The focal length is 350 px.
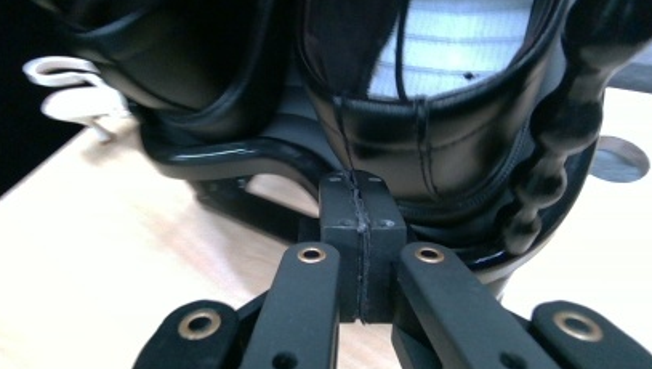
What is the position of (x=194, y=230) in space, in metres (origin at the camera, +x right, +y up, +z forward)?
(-0.121, -0.042, 0.318)

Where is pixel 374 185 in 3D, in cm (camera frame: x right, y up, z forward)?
(1.4, 0.0, 10.3)

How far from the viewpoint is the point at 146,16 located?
141mm

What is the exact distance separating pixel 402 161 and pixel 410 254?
4.3 cm

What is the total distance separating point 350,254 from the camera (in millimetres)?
84

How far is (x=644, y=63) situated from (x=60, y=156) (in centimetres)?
65.3

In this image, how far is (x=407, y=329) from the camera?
0.07 m

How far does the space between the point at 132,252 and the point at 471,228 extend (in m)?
0.30

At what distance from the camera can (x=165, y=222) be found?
0.33 meters

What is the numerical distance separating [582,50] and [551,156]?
34 millimetres

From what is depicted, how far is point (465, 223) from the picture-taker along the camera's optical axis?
0.490 ft

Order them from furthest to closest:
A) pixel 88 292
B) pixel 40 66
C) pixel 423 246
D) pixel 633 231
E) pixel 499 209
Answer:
pixel 40 66 > pixel 88 292 > pixel 633 231 > pixel 499 209 > pixel 423 246

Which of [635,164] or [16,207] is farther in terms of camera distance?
[16,207]

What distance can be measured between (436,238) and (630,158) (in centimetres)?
24.0

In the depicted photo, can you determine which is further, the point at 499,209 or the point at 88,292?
the point at 88,292

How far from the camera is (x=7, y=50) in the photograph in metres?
0.83

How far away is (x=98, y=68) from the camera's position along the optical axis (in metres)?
0.16

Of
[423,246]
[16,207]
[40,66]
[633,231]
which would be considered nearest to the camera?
[423,246]

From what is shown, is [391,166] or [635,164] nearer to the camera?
[391,166]

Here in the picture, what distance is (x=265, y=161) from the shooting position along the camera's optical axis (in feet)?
0.67

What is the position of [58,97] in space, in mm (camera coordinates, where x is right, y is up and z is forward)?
(-297, 97, 378)

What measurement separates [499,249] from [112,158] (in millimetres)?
421

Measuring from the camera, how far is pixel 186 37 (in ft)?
0.52
